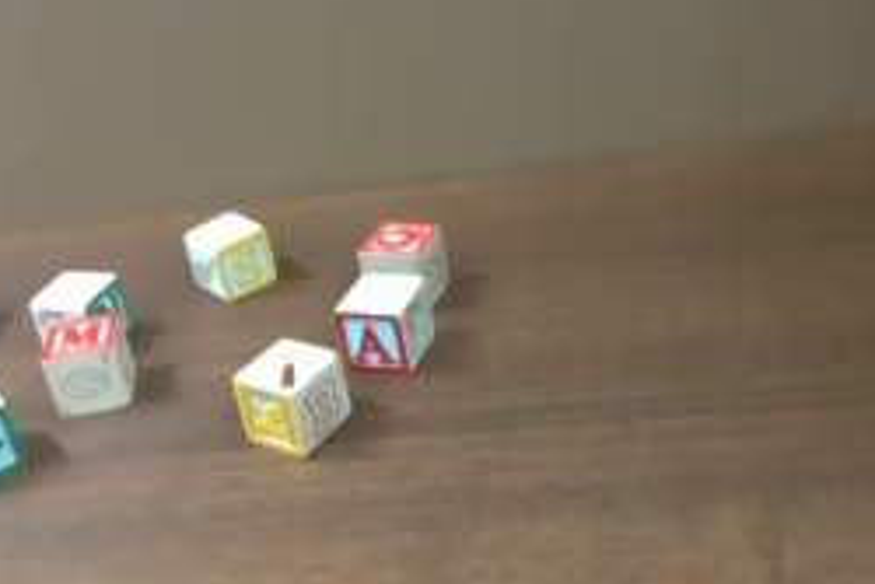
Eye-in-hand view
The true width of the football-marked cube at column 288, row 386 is 4.7 cm.
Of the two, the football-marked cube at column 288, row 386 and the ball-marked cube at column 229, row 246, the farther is the ball-marked cube.
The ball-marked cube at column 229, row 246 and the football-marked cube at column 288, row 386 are 13.7 cm apart.
